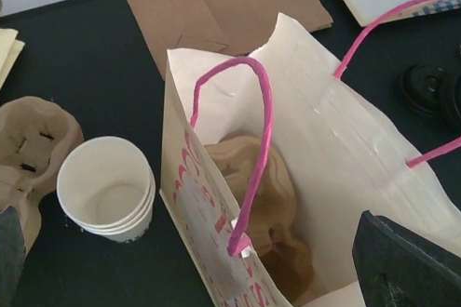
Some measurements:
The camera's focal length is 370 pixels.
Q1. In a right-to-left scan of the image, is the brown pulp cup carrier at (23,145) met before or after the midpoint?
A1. after

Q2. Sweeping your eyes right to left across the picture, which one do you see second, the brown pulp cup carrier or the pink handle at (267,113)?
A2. the brown pulp cup carrier

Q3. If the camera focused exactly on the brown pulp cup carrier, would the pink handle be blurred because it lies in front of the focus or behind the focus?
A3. in front of the focus

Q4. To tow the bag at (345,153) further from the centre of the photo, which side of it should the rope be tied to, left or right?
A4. right

